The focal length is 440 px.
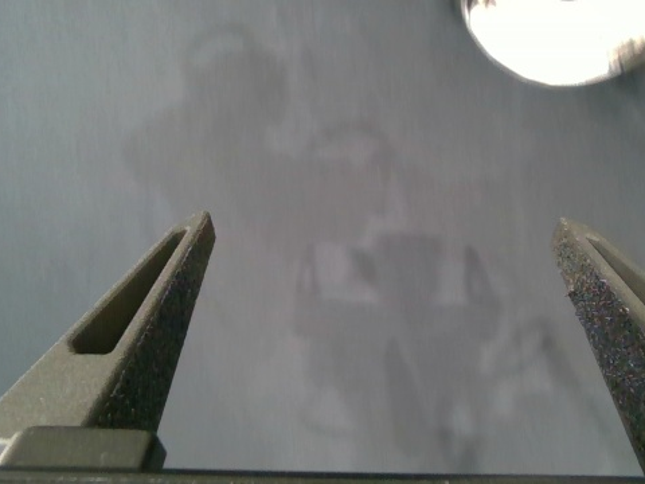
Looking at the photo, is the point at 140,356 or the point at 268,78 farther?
the point at 268,78

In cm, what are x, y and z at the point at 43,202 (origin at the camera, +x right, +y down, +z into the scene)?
(-19.4, -2.8, 31.3)

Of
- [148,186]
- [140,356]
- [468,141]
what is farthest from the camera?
[148,186]

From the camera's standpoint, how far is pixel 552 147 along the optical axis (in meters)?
0.278

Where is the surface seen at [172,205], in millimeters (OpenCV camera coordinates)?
(-102, -25, 304)

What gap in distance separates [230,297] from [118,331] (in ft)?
0.707

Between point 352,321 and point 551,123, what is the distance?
186 millimetres

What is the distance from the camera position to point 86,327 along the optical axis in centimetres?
8.4

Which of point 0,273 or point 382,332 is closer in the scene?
point 382,332

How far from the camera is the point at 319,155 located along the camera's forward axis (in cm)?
29.3

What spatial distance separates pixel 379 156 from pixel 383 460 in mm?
205

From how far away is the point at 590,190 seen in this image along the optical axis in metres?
0.276

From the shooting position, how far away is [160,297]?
0.300 ft

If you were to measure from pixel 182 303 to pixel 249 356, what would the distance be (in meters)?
0.210

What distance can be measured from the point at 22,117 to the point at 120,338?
0.301m

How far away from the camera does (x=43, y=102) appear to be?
311mm

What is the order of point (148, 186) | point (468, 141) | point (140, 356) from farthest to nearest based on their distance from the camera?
point (148, 186) > point (468, 141) > point (140, 356)

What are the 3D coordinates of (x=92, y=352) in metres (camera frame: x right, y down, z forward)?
(-0.042, 0.021, 0.083)

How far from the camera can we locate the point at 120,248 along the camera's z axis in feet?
1.011

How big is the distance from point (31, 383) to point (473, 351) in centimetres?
26.4

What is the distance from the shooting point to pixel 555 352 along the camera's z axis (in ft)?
0.918

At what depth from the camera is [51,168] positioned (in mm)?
312

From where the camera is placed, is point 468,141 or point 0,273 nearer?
point 468,141
